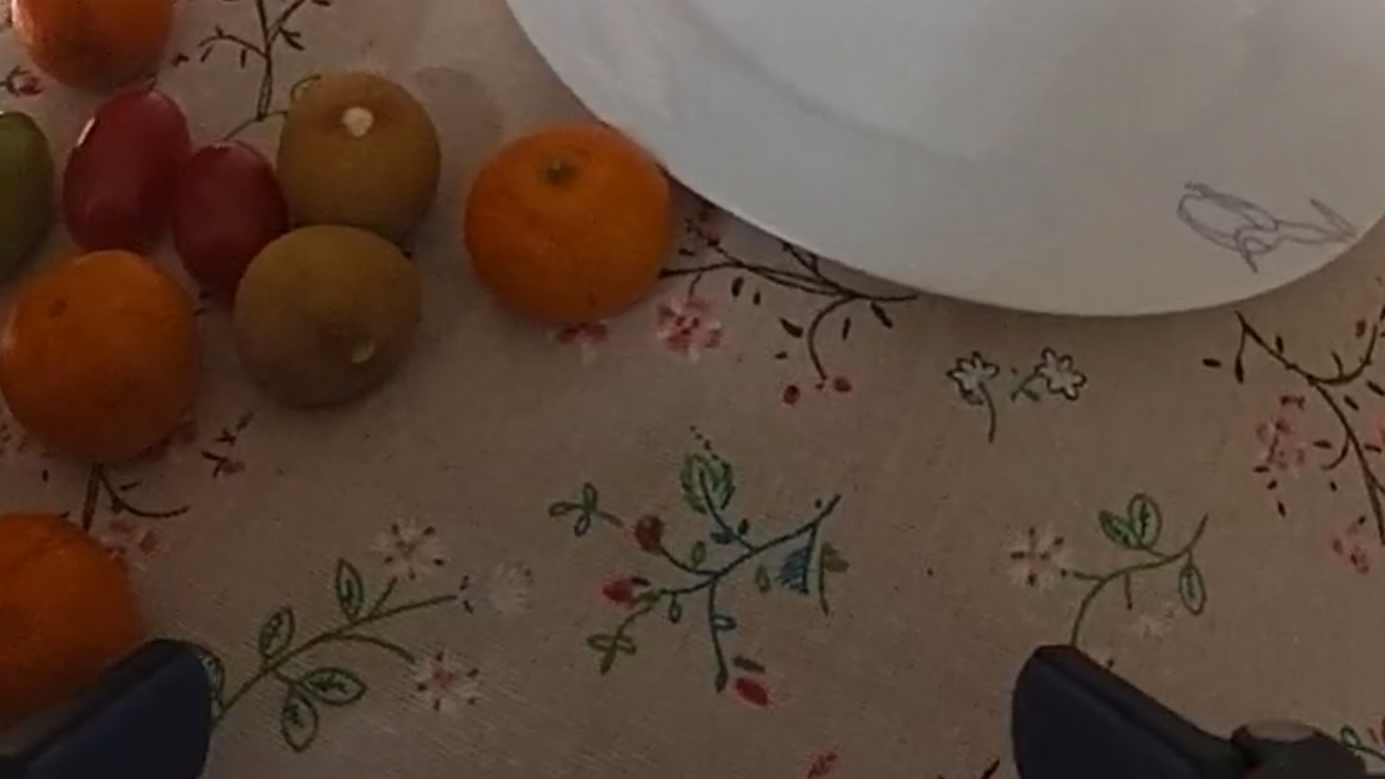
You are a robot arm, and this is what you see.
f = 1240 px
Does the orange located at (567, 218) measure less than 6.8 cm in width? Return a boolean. True
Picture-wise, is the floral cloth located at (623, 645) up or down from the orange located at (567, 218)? down
